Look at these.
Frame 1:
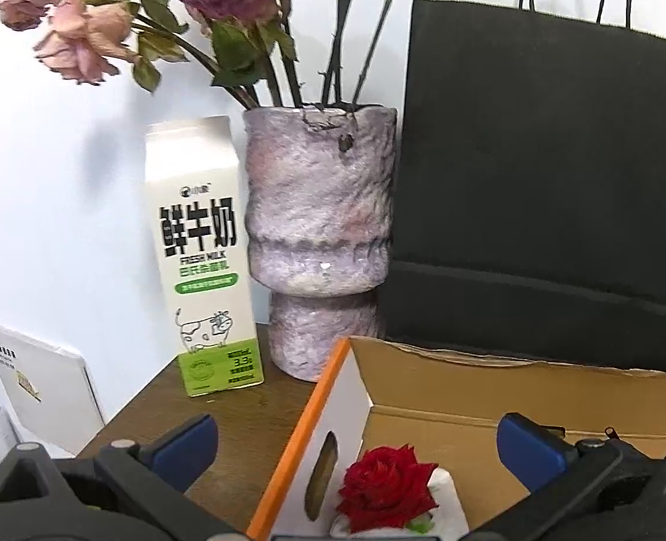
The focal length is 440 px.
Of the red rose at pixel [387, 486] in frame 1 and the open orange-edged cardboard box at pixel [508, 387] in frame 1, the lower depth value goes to the red rose.
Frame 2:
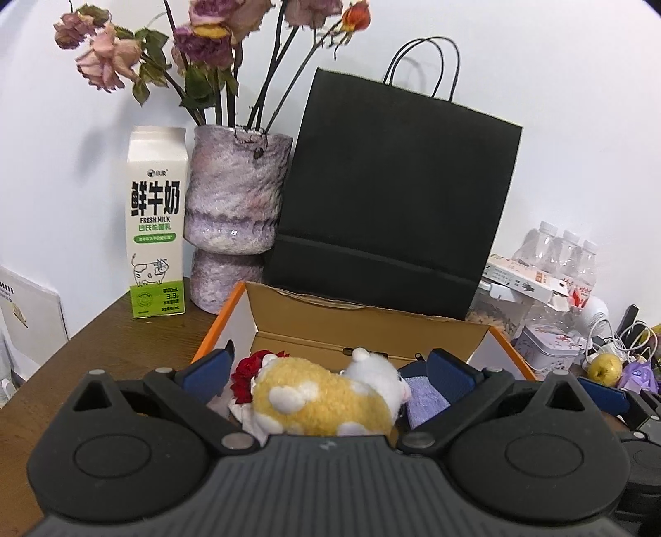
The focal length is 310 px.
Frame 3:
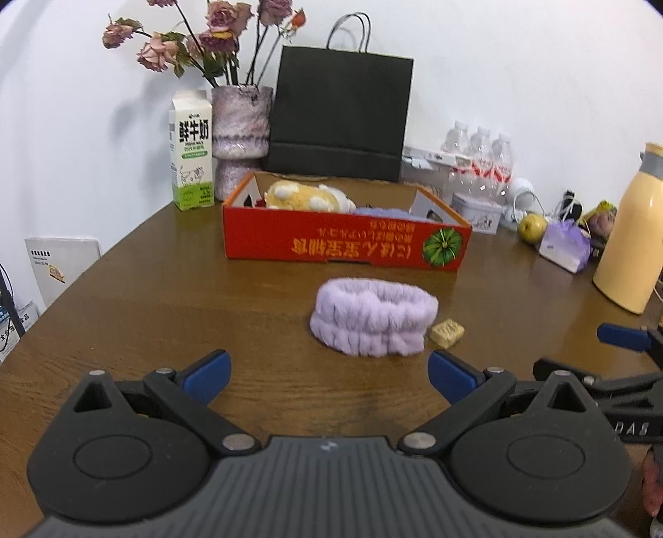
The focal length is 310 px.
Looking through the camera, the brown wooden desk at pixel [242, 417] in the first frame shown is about 35 centimeters away.
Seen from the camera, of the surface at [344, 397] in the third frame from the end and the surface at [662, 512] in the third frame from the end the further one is the surface at [344, 397] in the third frame from the end.
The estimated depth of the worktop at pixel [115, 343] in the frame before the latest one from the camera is 28 centimeters.
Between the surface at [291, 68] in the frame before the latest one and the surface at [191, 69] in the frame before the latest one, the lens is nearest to the surface at [191, 69] in the frame before the latest one.
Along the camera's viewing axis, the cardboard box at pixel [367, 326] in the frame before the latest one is 37 centimeters out.
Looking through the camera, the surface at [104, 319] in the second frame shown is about 31 centimeters away.
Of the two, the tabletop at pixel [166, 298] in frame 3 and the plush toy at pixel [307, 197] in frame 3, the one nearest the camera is the tabletop.
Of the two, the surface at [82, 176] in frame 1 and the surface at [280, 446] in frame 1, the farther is the surface at [82, 176] in frame 1.
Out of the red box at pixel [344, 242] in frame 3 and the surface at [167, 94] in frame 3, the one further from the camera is the surface at [167, 94] in frame 3.
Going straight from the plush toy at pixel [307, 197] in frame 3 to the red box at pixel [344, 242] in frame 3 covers 8 centimeters.
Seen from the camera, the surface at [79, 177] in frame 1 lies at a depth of 55 centimeters.
